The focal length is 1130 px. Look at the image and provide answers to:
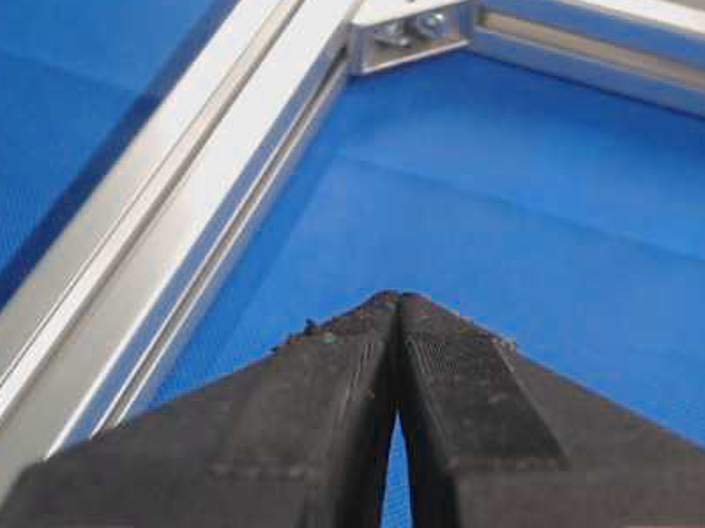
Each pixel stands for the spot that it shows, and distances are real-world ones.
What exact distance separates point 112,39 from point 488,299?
0.148m

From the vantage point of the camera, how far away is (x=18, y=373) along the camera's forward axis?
24.3 centimetres

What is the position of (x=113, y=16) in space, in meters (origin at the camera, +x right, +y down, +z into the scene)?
(-0.075, -0.078, 0.358)

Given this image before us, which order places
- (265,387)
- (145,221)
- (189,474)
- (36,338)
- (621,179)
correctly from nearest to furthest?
(189,474) < (265,387) < (36,338) < (145,221) < (621,179)

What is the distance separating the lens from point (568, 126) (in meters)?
0.333

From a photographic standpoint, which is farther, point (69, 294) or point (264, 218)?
point (264, 218)

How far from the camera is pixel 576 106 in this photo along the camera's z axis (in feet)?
1.111

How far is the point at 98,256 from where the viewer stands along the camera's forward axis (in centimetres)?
26.5

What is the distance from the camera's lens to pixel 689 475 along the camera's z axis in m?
0.075

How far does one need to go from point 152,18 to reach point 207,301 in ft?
0.391

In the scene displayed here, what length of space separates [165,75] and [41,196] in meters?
0.059

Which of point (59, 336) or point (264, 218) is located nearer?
point (59, 336)

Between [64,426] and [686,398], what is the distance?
146 millimetres

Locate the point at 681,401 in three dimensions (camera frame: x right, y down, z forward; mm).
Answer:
(80, 34, 272)

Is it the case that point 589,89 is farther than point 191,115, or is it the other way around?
point 589,89

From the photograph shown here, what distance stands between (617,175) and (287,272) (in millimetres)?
101

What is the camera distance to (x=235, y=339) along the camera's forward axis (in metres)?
0.279

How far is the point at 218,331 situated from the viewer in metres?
0.280

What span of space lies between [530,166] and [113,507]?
0.857 ft

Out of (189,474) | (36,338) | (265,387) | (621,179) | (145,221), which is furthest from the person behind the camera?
(621,179)

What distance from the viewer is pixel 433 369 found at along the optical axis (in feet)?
0.359

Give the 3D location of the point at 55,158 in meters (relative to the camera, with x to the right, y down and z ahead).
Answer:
(-0.083, -0.030, 0.318)

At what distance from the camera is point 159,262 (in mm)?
262
